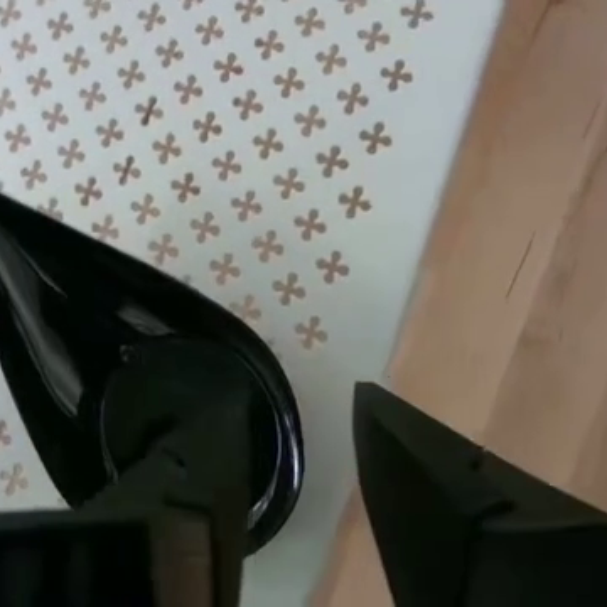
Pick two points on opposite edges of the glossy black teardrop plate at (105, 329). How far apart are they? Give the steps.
Actual span ≈ 5.6 cm
Opposite edges: (48, 473), (149, 265)
Span in the image = sqrt((149 - 48)^2 + (473 - 265)^2) = 231 px
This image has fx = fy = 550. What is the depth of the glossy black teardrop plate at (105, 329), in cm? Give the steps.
Depth = focal length * actual span / span in the image = 550 * 5.6 / 231 = 13.3 cm
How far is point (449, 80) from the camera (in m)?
0.133
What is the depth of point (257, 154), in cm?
13.6
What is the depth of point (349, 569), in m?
0.267
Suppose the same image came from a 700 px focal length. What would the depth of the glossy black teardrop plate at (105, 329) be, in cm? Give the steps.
Depth = focal length * actual span / span in the image = 700 * 5.6 / 231 = 17.0 cm
